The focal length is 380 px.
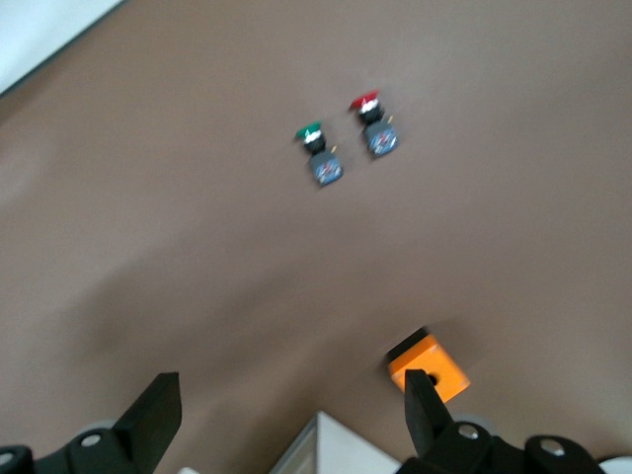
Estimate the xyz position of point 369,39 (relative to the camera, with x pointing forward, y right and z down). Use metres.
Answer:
(0.496, 0.067, -0.259)

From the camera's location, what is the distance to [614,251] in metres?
0.536

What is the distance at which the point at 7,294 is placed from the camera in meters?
0.581

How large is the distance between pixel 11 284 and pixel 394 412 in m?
0.622

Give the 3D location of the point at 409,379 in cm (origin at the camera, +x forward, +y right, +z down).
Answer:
(14.9, 3.6, 5.5)

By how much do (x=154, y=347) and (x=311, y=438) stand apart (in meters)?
0.276

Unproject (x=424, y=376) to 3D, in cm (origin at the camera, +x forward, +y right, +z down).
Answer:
(14.1, 3.9, 5.1)

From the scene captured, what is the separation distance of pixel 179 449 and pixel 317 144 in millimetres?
536

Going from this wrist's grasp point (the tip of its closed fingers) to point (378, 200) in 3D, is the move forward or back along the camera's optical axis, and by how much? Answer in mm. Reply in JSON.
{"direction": "forward", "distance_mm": 372}

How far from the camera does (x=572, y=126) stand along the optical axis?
507 mm

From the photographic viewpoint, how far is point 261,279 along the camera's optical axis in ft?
1.848

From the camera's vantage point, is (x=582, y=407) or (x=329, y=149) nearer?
(x=329, y=149)

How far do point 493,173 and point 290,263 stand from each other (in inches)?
12.16

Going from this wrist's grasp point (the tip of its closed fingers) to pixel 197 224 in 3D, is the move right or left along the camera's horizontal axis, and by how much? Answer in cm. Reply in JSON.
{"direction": "left", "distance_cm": 16.4}

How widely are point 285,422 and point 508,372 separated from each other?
0.353 m

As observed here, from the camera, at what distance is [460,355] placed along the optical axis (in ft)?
1.886

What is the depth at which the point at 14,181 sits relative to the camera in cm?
54.9

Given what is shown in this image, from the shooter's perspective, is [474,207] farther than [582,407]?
No

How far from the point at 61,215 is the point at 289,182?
0.341m

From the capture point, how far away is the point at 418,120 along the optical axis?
0.513 m

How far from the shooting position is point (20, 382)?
607 mm

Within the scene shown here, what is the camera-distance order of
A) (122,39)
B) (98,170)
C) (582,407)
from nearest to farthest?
(122,39)
(98,170)
(582,407)

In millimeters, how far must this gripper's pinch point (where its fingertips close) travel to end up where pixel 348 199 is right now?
394

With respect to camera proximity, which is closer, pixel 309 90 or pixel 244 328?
pixel 309 90

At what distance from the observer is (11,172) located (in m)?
0.546

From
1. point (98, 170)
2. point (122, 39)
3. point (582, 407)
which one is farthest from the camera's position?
point (582, 407)

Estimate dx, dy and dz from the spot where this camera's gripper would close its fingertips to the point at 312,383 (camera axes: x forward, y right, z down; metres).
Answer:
(0.428, 0.002, 0.165)
